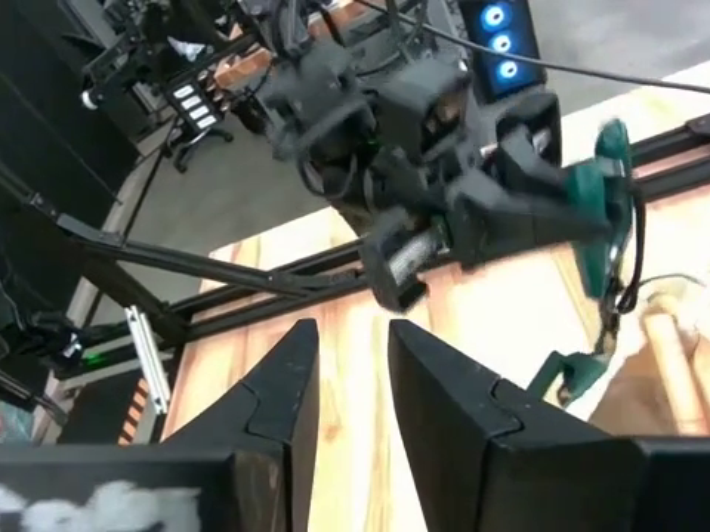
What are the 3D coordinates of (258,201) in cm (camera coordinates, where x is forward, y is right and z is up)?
(238.7, -49.1, 32.4)

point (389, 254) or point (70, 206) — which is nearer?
point (389, 254)

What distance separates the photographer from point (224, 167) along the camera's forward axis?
2810 millimetres

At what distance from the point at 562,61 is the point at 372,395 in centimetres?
204.5

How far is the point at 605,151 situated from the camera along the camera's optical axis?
0.840 feet

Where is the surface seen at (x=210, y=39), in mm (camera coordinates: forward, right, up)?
(1507, -467, 734)

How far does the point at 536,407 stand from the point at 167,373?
2.275ft

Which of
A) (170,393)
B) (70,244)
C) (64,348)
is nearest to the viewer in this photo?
(70,244)

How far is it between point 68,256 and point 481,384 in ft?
1.981

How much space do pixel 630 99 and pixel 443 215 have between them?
465mm

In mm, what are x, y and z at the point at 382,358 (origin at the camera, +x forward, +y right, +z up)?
(536, 29, -102)

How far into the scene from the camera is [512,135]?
0.286 metres

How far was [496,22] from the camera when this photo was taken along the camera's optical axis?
183.6 cm

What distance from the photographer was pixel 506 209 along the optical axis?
0.886ft

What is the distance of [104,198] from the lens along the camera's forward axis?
3097mm

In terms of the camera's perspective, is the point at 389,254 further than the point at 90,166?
No

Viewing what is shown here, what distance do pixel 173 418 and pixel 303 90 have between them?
1.602 feet

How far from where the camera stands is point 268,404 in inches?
2.64

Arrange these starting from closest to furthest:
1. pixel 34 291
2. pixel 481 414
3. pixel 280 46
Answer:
1. pixel 481 414
2. pixel 280 46
3. pixel 34 291

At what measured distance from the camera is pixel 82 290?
8.756ft

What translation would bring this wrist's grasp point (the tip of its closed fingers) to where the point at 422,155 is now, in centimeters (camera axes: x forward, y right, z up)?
(17.1, 3.6, 8.1)

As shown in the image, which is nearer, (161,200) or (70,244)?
(70,244)

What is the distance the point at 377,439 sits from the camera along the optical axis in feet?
1.572

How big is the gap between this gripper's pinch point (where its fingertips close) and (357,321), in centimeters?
47.7

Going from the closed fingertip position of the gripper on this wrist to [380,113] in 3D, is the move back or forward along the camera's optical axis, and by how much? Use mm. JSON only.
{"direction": "forward", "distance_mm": 184}

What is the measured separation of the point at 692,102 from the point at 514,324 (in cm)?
33.4

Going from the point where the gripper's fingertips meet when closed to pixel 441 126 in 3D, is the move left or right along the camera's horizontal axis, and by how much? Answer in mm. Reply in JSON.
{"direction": "right", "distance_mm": 48}
